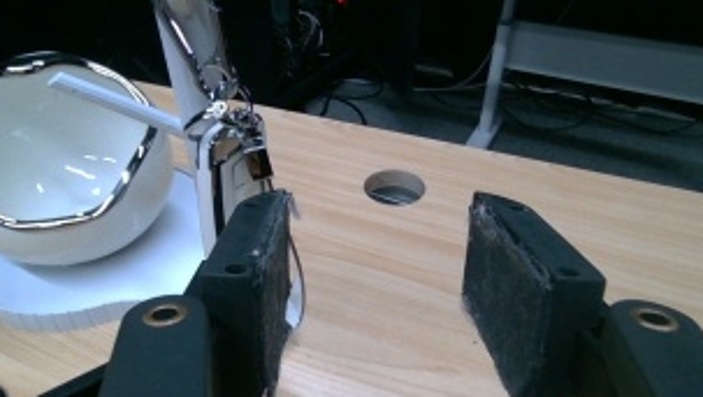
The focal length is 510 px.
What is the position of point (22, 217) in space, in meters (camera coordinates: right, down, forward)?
(-0.214, 0.012, 0.320)

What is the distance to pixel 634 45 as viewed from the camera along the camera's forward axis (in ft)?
4.533

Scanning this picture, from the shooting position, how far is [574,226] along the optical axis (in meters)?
0.371

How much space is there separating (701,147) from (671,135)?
0.097 meters

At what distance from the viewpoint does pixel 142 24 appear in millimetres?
1482

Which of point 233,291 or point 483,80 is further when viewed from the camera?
point 483,80

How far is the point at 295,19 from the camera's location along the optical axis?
1.792 m

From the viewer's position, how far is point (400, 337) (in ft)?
0.956

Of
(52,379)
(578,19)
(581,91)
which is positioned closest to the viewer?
(52,379)

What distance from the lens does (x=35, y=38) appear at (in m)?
1.208

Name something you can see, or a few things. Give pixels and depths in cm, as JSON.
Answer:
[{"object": "white stand", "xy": [189, 89], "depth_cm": 19.1}, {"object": "white bowl", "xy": [45, 170], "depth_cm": 34.3}]

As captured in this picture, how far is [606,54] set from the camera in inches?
56.18

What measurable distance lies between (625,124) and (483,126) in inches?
21.11

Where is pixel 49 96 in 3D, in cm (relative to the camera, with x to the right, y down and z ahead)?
(-19.4, -6.6, 31.9)

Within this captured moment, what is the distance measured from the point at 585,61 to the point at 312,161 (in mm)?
1286

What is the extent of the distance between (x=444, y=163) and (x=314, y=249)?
152 mm

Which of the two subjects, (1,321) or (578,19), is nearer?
(1,321)

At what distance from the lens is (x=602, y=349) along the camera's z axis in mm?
69
